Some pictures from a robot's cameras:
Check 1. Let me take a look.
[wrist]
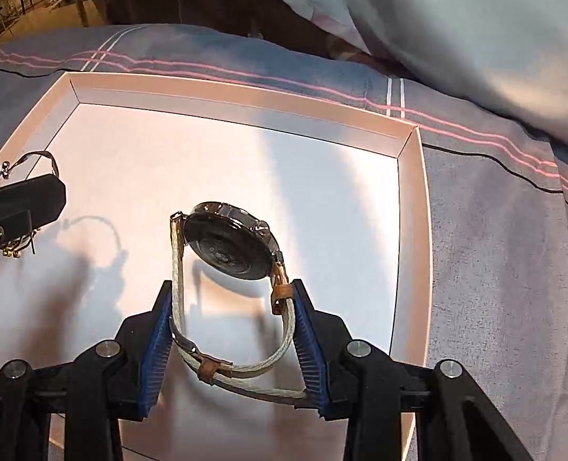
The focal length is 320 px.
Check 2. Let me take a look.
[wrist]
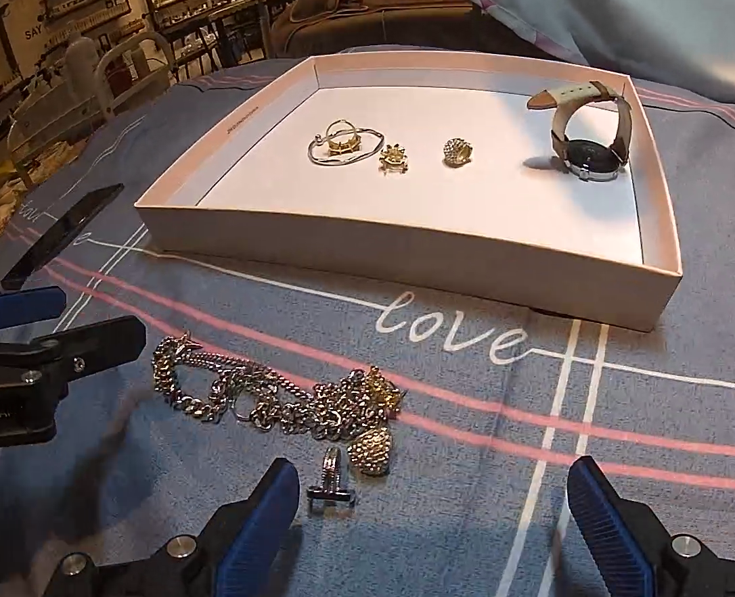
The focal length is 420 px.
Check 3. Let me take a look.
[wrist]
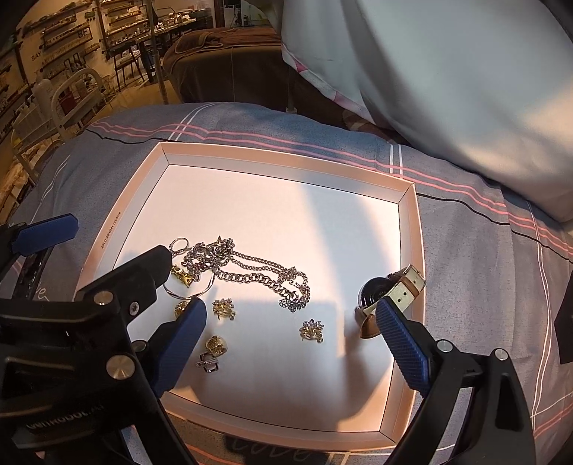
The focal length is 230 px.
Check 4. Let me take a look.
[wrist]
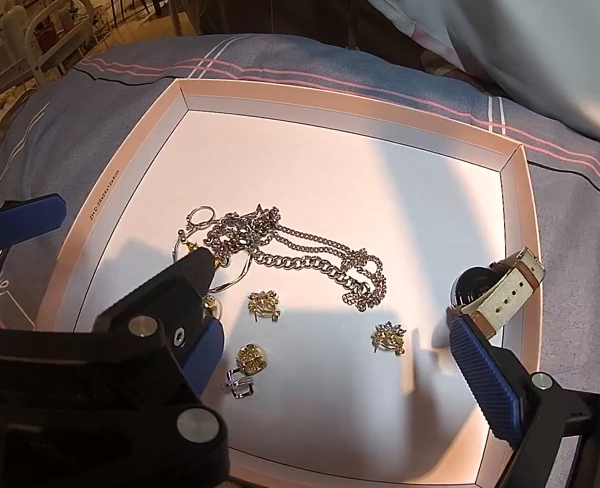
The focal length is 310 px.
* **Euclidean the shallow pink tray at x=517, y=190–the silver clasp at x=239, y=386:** 22.9 cm
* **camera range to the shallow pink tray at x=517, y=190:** 18.0 cm
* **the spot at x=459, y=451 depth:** 13.2 cm
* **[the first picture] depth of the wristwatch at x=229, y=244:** 12.2 cm
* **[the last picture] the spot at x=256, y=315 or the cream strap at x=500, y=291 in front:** the cream strap at x=500, y=291
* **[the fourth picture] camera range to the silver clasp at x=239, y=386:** 15.9 cm
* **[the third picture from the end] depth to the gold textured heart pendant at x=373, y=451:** 14.2 cm
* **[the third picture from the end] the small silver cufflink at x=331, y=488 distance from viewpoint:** 13.4 cm
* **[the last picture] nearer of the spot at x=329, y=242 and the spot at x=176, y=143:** the spot at x=329, y=242
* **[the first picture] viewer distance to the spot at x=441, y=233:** 21.3 cm
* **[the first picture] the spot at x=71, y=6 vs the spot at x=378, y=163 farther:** the spot at x=71, y=6
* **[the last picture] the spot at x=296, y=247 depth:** 19.3 cm
